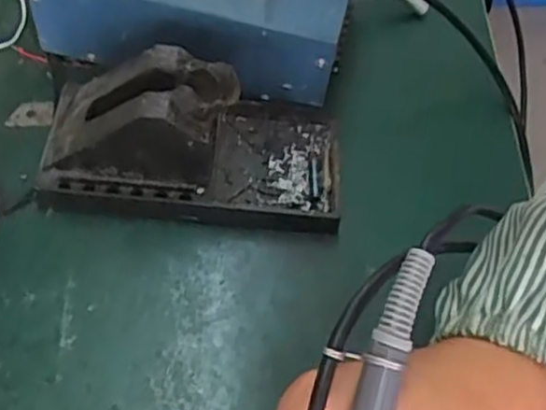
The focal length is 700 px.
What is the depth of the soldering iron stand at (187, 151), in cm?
37.4
